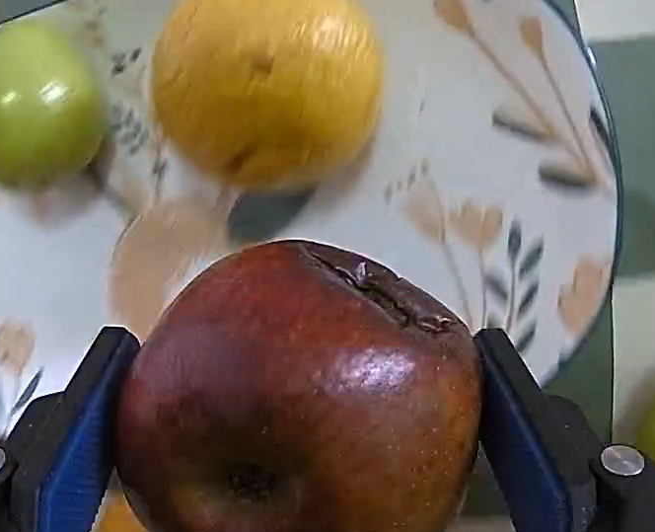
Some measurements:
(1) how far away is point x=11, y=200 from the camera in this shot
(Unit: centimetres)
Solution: Roughly 21.2cm.
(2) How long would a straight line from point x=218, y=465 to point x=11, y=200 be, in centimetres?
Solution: Roughly 17.9cm.
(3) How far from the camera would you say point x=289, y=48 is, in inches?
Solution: Roughly 5.0in.
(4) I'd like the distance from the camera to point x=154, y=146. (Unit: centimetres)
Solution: Roughly 19.6cm.
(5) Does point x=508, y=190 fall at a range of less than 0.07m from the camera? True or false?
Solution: False.
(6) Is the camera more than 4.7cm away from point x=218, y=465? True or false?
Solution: True.
